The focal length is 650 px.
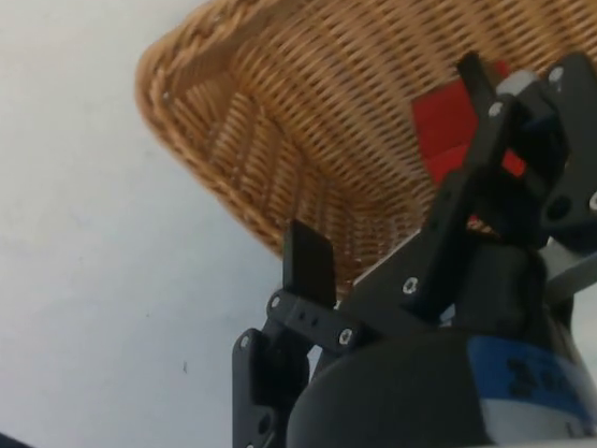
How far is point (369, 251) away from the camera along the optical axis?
39.7 cm

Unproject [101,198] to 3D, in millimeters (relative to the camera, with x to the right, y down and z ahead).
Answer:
(-127, -17, 427)

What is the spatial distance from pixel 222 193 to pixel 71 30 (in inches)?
4.60

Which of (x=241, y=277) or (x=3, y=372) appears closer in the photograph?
(x=241, y=277)

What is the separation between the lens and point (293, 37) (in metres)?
0.33

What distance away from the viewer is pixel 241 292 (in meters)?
0.48

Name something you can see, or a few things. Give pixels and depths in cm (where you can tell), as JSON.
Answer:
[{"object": "wicker basket", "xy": [233, 136], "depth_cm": 34.3}, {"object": "red cube", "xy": [447, 126]}]

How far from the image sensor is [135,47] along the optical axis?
0.35m

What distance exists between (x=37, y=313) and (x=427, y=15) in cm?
36.7

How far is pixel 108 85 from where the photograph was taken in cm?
37.0

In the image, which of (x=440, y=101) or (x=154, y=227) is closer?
(x=440, y=101)

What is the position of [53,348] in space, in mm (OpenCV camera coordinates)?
(-202, 103, 542)

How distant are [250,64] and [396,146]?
95 millimetres

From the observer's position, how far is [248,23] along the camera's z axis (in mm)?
284

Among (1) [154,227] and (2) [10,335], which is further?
(2) [10,335]

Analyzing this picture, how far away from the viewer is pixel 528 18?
0.32m

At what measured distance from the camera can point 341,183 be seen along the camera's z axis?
15.49 inches

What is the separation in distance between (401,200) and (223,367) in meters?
0.24
